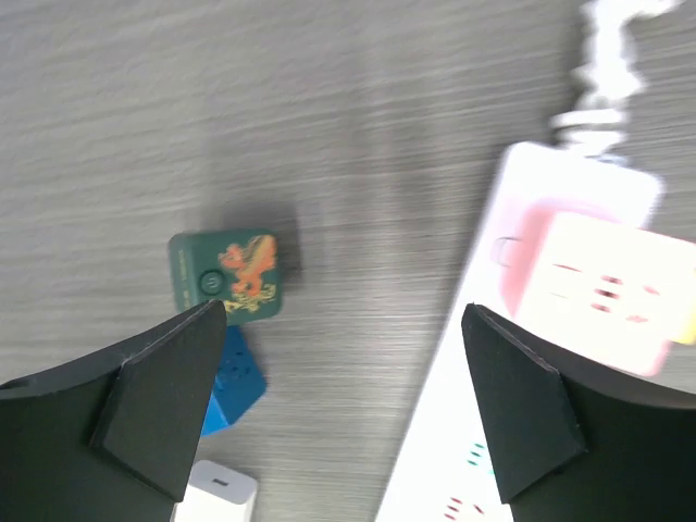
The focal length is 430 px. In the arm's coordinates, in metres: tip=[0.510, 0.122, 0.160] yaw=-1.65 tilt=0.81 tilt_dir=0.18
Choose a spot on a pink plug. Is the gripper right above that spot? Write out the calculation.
Pink plug: at (605, 288)
Where the gripper would land: (399, 267)
Error right in the picture ≈ 0.099 m
Error up in the picture ≈ 0.004 m
Picture right, in the arm's axes = (cos(yaw), sin(yaw)) = (cos(-1.65), sin(-1.65)) = (-0.079, -0.997)
Picture up, in the arm's axes = (-sin(yaw), cos(yaw)) = (0.997, -0.079)
Move = error right × picture right + error up × picture up = 0.099 × (-0.079, -0.997) + 0.004 × (0.997, -0.079) = (-0.004, -0.099) m
Target = tip + move = (0.510, 0.122) + (-0.004, -0.099) = (0.506, 0.023) m
Length of the move = √((-0.004)² + (-0.099)²) = 0.099 m
Lined up (within 0.02 m)? 0.099 ≥ 0.02, so no
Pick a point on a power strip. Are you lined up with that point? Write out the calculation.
Power strip: at (440, 481)
Where the gripper would land: (399, 267)
Error right in the picture ≈ 0.033 m
Error up in the picture ≈ -0.133 m
Picture right, in the arm's axes = (cos(yaw), sin(yaw)) = (cos(-1.65), sin(-1.65)) = (-0.079, -0.997)
Picture up, in the arm's axes = (-sin(yaw), cos(yaw)) = (0.997, -0.079)
Move = error right × picture right + error up × picture up = 0.033 × (-0.079, -0.997) + (-0.133) × (0.997, -0.079) = (-0.135, -0.022) m
Target = tip + move = (0.510, 0.122) + (-0.135, -0.022) = (0.375, 0.100) m
Length of the move = √((-0.135)² + (-0.022)²) = 0.137 m
Lined up (within 0.02 m)? 0.137 ≥ 0.02, so no
